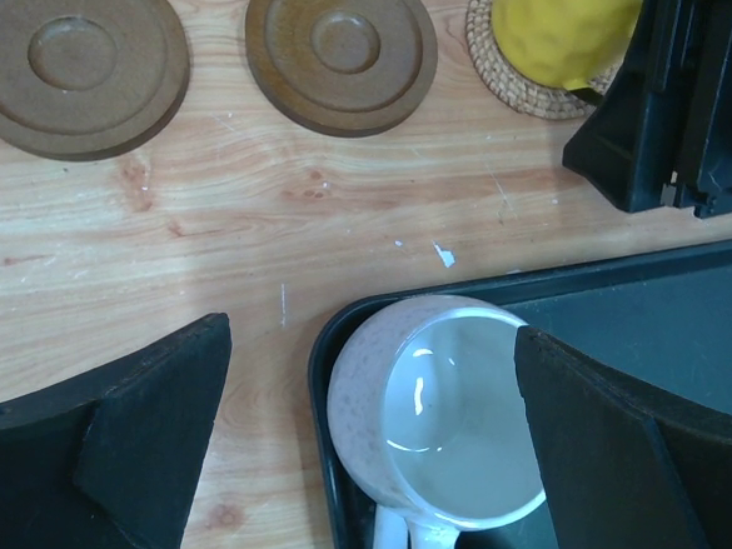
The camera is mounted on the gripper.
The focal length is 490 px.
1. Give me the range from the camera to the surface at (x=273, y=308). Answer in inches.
9.9 in.
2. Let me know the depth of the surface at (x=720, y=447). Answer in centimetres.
6.0 cm.
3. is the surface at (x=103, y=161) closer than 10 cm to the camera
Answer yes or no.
No.
